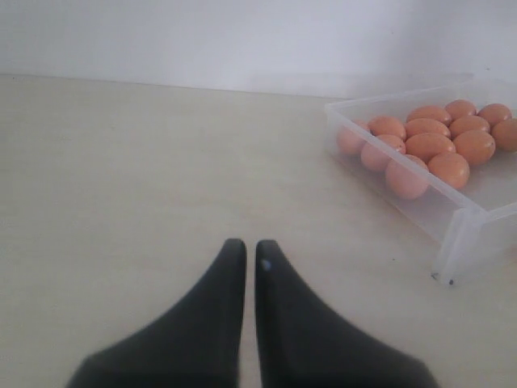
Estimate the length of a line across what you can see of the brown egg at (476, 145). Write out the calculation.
Actual span ≈ 3.9 cm
Endpoints: (464, 133), (489, 159)
Span in pixels = √((489 − 464)² + (159 − 133)²) = 36 px
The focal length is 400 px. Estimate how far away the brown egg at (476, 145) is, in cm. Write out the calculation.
Distance from the camera = focal length × actual span ÷ span in pixels = 400 × 3.9 ÷ 36 = 43.3 cm
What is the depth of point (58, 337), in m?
0.292
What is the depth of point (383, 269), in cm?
34.4
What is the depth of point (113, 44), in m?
0.645
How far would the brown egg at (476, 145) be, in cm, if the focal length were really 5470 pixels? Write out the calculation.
Distance from the camera = focal length × actual span ÷ span in pixels = 5470 × 3.9 ÷ 36 = 592.6 cm
